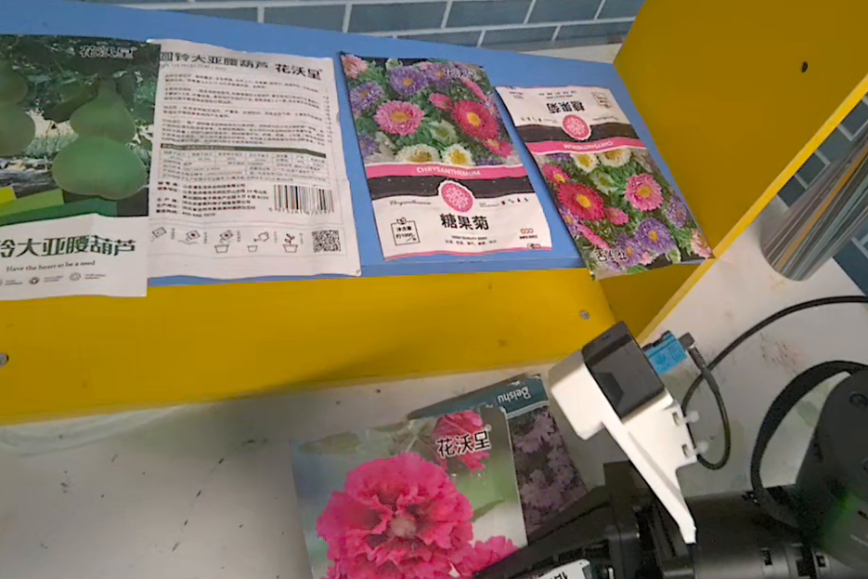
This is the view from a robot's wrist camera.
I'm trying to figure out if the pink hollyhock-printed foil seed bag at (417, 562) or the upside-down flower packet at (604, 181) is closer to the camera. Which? the pink hollyhock-printed foil seed bag
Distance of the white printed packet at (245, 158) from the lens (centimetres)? around 36cm
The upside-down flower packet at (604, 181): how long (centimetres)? around 17cm
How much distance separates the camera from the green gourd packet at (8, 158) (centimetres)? around 31cm
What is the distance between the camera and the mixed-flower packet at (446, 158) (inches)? around 17in
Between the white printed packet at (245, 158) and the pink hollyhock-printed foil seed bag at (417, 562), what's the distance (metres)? around 0.23m
